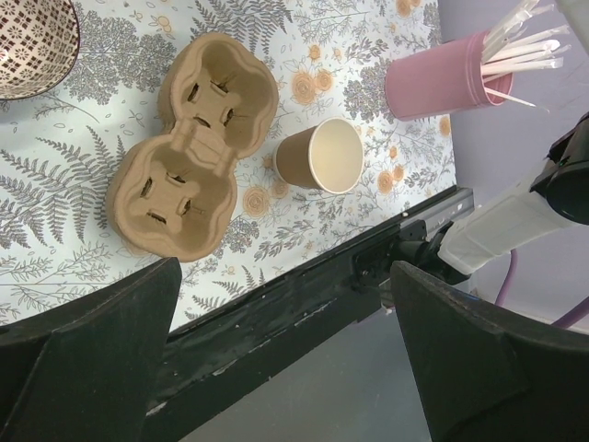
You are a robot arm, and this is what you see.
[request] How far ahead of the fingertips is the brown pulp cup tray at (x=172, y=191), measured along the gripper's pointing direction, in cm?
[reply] 17.5 centimetres.
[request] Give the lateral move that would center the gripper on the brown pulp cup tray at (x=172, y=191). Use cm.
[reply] Left 11.5 centimetres.
